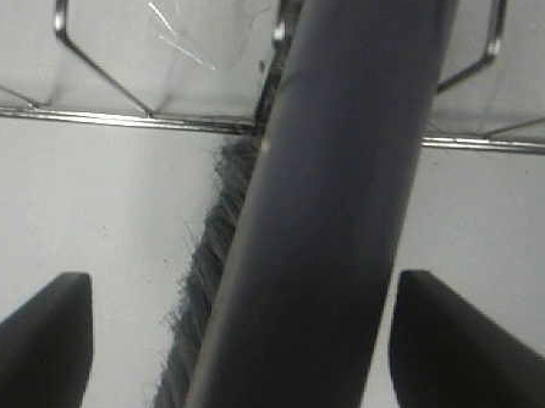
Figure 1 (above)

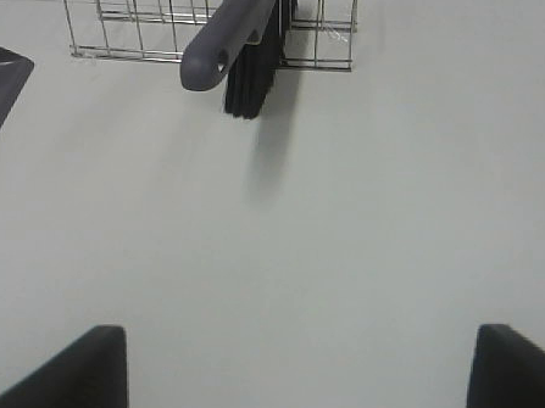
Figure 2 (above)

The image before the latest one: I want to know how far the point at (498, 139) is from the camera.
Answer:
Estimated at 208 mm.
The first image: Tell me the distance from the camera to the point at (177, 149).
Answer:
Approximately 206 mm.
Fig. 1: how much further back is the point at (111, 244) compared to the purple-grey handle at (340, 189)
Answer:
About 99 mm further away.
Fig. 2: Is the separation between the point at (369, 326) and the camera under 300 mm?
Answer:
No.
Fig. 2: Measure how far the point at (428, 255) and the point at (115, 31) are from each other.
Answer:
roughly 443 mm
